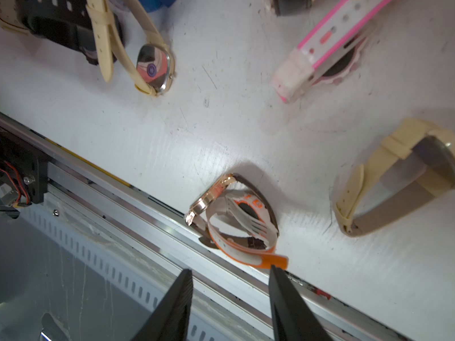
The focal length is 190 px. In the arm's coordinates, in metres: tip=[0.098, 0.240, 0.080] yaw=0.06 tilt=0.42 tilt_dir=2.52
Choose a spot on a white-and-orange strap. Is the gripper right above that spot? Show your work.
White-and-orange strap: at (236, 218)
Where the gripper would land: (258, 229)
Error right in the picture ~ -0.018 m
Error up in the picture ~ 0.004 m
Picture right, in the arm's axes = (cos(yaw), sin(yaw)) = (cos(0.06), sin(0.06)) = (0.998, 0.060)
Picture up, in the arm's axes = (-sin(yaw), cos(yaw)) = (-0.060, 0.998)
Move = error right * picture right + error up * picture up = -0.018 * (0.998, 0.060) + 0.004 * (-0.060, 0.998) = (-0.018, 0.003) m
Goal = tip + move = (0.098, 0.240) + (-0.018, 0.003) = (0.080, 0.243) m
Length of the move = sqrt((-0.018)**2 + 0.003**2) = 0.018 m
Lined up (within 0.02 m)? 0.018 < 0.02, so yes
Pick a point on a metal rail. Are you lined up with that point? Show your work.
Metal rail: at (117, 191)
Where the gripper would land: (258, 229)
Error right in the picture ~ -0.167 m
Error up in the picture ~ 0.003 m
Picture right, in the arm's axes = (cos(yaw), sin(yaw)) = (cos(0.06), sin(0.06)) = (0.998, 0.060)
Picture up, in the arm's axes = (-sin(yaw), cos(yaw)) = (-0.060, 0.998)
Move = error right * picture right + error up * picture up = -0.167 * (0.998, 0.060) + 0.003 * (-0.060, 0.998) = (-0.167, -0.007) m
Goal = tip + move = (0.098, 0.240) + (-0.167, -0.007) = (-0.069, 0.233) m
Length of the move = sqrt((-0.167)**2 + (-0.007)**2) = 0.167 m
Lined up (within 0.02 m)? 0.167 >= 0.02, so no
